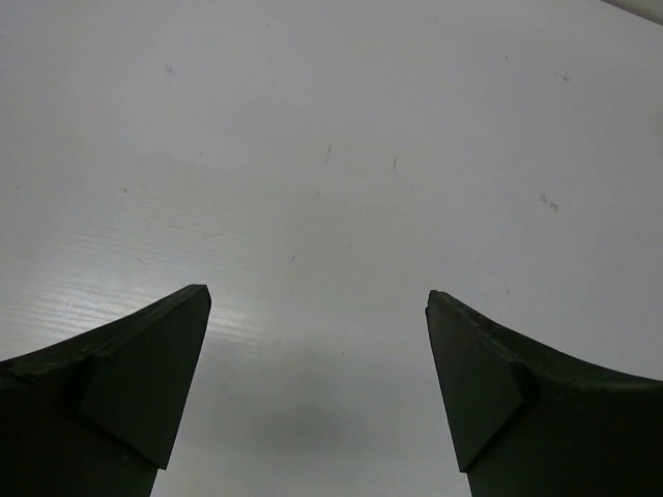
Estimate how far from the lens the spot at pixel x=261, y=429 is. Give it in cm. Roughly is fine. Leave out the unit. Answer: 30
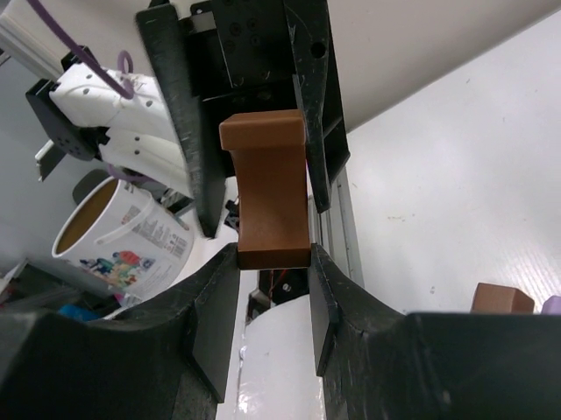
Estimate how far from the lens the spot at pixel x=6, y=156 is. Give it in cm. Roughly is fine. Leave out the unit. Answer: 206
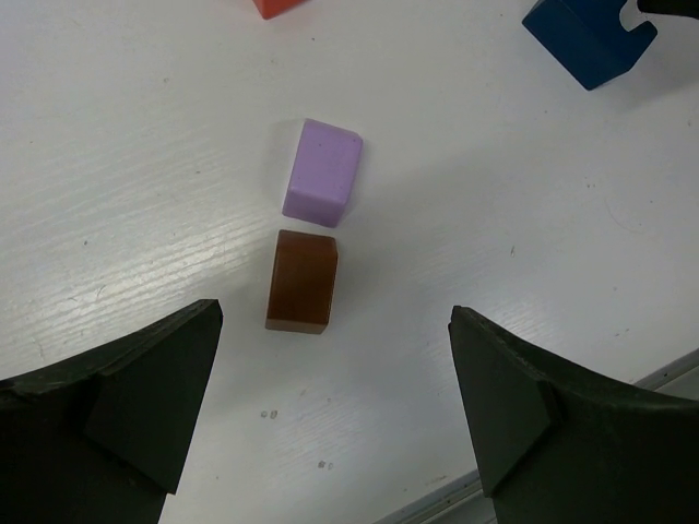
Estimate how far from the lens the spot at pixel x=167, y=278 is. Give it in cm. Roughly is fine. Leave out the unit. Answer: 22
